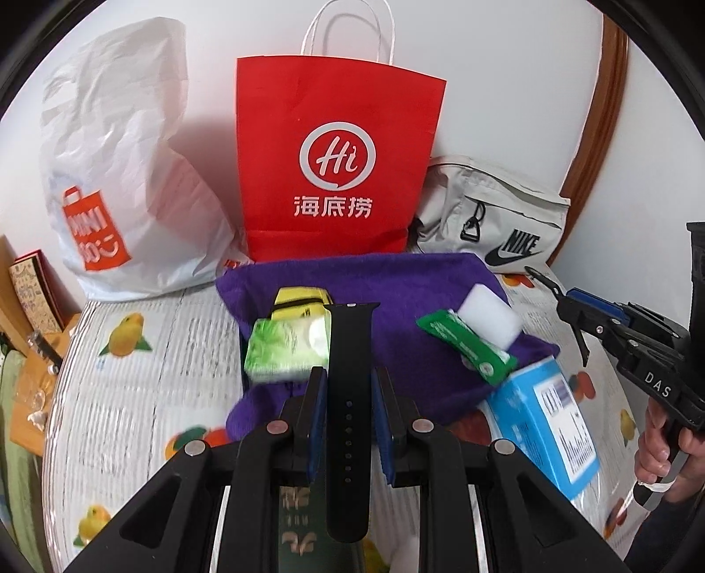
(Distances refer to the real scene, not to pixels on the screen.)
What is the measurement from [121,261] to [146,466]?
0.208 m

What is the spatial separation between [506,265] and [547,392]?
0.872ft

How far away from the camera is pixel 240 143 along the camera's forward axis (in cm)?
24.0

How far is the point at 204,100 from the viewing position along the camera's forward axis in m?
0.260

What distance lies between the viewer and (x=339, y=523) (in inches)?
3.62

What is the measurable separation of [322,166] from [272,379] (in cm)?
22.9

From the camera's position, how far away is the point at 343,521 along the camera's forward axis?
9.3 cm

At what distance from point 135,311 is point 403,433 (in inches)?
13.99

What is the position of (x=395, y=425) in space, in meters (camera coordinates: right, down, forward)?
(0.015, 0.038, 0.079)

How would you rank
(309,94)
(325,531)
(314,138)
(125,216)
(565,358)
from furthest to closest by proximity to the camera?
(565,358) → (314,138) → (309,94) → (125,216) → (325,531)

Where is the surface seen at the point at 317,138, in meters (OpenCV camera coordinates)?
(-0.033, -0.180, 0.250)

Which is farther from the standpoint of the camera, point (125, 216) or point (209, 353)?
point (209, 353)

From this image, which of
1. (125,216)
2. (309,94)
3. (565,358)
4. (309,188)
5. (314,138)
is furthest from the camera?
(565,358)

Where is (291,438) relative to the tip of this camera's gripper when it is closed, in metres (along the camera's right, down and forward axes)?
(-0.018, 0.007, -0.054)

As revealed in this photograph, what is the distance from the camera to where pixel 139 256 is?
218mm

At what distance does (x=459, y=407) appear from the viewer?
228 millimetres

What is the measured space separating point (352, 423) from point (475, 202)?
370 mm

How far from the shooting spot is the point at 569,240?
21.01 inches

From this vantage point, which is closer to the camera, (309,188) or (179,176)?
(179,176)

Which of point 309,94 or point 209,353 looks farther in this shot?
point 209,353

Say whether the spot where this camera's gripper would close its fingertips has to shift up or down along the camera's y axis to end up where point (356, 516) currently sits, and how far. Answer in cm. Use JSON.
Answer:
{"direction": "down", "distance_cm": 5.8}

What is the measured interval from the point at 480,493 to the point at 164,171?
12.27 inches

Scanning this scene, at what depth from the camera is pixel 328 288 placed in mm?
336

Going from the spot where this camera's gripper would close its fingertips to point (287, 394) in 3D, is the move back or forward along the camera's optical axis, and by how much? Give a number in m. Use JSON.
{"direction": "forward", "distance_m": 0.109}

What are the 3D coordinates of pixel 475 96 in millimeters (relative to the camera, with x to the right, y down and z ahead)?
(219, -361, 322)

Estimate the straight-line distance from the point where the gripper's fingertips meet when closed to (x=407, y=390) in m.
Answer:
0.156

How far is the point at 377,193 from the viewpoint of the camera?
312 mm
